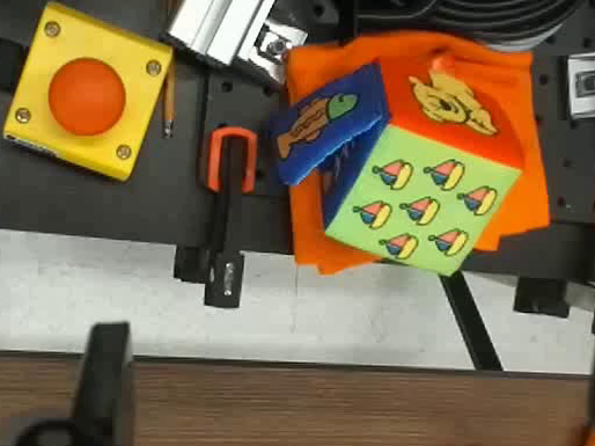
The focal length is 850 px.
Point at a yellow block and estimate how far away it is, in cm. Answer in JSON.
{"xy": [82, 37], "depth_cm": 41.5}
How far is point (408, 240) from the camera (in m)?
0.391
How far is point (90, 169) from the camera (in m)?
0.474
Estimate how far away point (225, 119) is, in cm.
46.4
